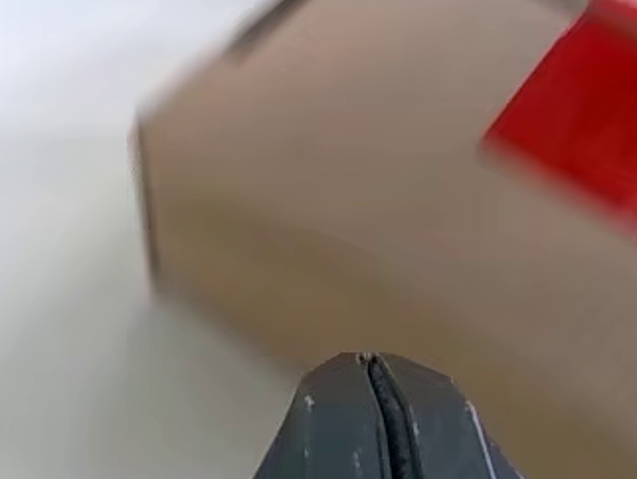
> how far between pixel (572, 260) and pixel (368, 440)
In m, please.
That's roughly 0.082 meters.
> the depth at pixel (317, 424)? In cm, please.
I'd estimate 7.0 centimeters.
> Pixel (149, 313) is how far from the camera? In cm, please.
Looks like 19.0 centimeters.
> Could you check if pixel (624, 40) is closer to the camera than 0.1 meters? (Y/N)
N
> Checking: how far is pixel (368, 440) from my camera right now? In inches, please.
The camera is 2.7 inches from pixel (368, 440).
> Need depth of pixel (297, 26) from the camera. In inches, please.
Roughly 6.6 inches.
